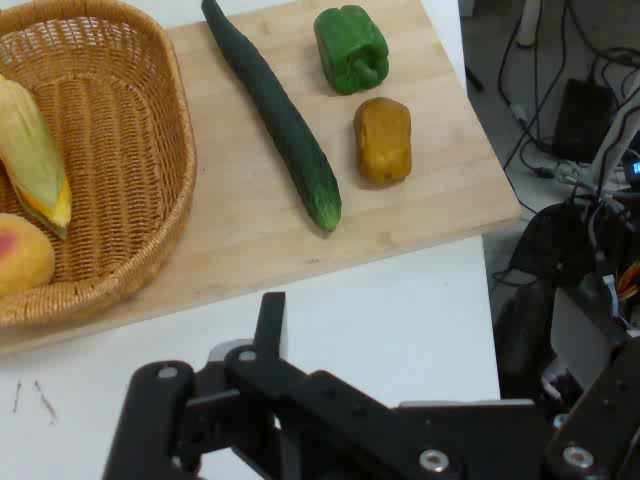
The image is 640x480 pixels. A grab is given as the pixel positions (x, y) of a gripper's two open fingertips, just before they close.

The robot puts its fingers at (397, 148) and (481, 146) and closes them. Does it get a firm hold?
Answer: No

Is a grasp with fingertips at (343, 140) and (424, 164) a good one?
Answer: Yes

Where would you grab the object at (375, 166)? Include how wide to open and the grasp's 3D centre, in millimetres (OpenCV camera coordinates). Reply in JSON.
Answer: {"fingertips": [[347, 149], [421, 143]], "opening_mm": 74, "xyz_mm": [64, -93, 603]}

